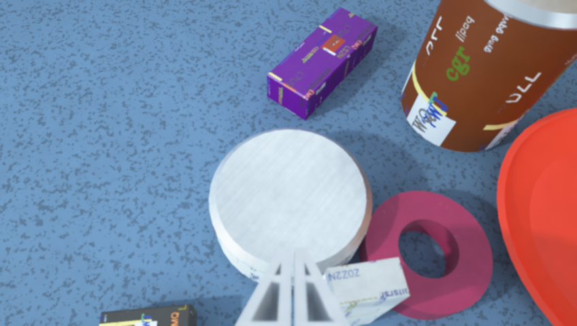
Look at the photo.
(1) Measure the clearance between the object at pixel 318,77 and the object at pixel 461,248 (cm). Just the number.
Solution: 7.8
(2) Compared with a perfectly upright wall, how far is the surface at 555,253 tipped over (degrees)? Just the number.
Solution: 90
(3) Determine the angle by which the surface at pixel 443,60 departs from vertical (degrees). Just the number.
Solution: 0
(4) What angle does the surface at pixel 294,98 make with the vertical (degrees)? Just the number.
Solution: 0
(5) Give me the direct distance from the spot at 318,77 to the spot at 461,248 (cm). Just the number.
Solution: 13.3
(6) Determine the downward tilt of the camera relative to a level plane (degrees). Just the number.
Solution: 60
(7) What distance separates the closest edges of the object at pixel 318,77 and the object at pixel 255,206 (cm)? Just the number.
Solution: 2.7
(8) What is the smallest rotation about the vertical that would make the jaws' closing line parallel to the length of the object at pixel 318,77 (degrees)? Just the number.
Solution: 53
